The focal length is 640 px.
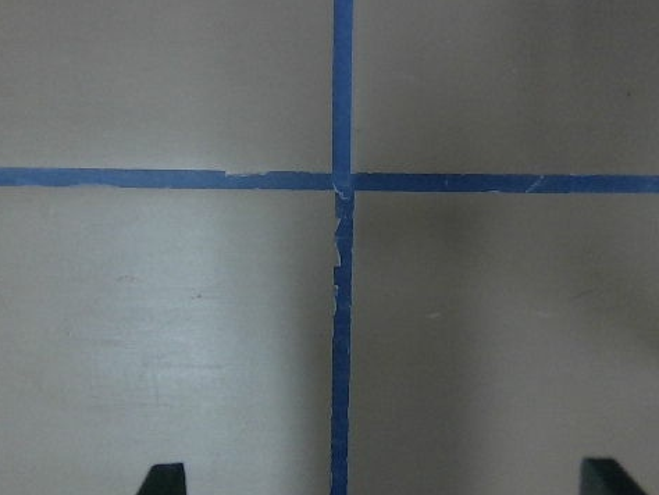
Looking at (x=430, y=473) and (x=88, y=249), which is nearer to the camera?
(x=88, y=249)

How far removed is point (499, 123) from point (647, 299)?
0.13 meters

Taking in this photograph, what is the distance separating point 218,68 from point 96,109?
68 mm

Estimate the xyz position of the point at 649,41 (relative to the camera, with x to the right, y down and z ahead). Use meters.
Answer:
(0.168, -0.108, 0.337)

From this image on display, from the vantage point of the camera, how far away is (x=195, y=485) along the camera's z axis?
37.6cm

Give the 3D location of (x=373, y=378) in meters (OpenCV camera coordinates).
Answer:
(0.025, 0.075, 0.366)

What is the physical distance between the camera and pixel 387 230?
0.35 meters

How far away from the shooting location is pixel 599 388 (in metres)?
0.37

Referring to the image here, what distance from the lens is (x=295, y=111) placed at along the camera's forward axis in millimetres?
341

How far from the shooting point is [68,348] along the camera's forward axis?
0.36m

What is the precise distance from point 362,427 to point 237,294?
0.345 feet

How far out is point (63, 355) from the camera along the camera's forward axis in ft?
1.19

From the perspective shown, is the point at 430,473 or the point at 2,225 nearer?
the point at 2,225

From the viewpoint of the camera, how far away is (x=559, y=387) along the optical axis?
368mm

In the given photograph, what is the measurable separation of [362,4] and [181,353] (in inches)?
8.37

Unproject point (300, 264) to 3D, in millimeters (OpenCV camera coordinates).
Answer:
(-16, 10, 355)

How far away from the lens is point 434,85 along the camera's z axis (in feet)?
1.11

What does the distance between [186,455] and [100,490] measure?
55 mm

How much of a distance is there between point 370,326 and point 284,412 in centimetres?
7.0

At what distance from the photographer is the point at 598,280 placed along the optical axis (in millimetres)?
357
